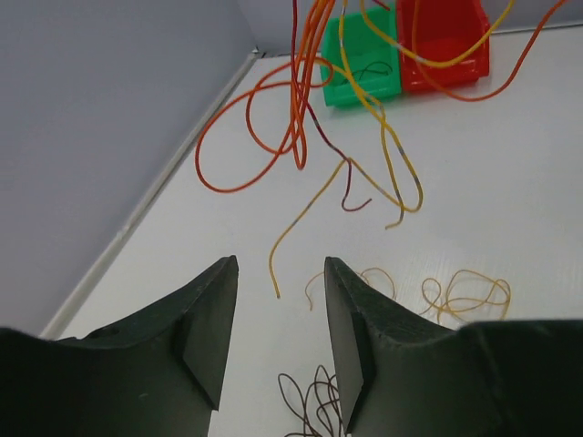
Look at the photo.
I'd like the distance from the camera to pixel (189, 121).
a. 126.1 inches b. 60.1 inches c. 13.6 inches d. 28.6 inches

d

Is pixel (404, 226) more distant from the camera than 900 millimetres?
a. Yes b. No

b

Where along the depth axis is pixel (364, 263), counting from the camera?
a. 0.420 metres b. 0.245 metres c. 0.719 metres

a

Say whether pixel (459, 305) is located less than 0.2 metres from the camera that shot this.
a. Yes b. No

b

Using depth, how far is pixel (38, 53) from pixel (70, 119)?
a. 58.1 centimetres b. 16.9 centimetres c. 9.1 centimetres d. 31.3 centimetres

c

